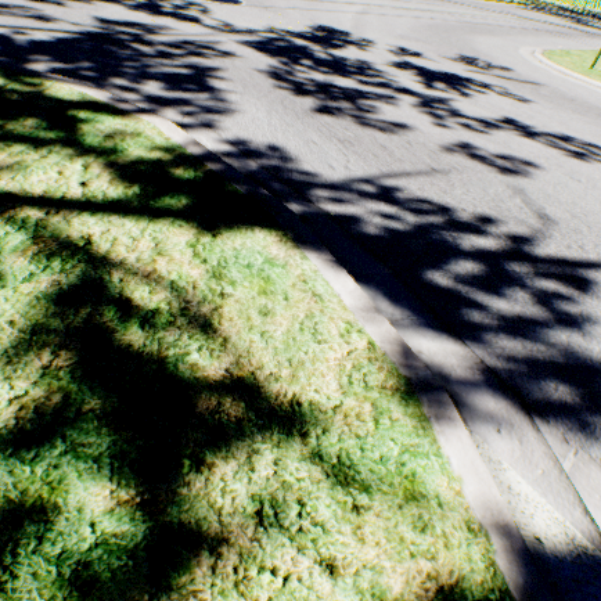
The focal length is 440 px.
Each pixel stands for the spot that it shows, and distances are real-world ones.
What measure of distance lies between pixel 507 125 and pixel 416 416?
16.2 ft

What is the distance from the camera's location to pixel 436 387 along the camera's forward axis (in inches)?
76.7

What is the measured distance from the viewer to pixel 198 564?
129cm

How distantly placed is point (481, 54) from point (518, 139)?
5187mm

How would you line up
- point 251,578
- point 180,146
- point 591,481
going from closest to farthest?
point 251,578, point 591,481, point 180,146

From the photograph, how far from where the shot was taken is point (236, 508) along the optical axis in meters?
1.42

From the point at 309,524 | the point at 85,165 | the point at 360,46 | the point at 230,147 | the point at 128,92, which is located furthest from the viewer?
the point at 360,46

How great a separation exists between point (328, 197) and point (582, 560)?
92.4 inches

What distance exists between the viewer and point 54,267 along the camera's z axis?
6.38 ft

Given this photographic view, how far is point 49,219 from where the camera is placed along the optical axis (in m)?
2.17

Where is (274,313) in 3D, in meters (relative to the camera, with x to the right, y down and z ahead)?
(-0.12, 0.05, 2.04)

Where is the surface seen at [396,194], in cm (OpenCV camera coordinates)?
(75, -84, 344)

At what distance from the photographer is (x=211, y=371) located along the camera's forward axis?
174 cm

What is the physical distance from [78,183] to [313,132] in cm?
228

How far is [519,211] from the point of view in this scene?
3.62m

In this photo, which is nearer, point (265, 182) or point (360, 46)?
point (265, 182)

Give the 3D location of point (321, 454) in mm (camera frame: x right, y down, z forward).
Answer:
(69, 521, 1607)

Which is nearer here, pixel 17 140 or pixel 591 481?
pixel 591 481

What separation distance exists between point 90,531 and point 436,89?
6482 millimetres

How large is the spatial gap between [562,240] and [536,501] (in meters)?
2.29

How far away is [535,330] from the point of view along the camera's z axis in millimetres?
2511

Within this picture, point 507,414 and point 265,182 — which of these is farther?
point 265,182

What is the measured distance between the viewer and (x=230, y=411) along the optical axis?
1642 mm
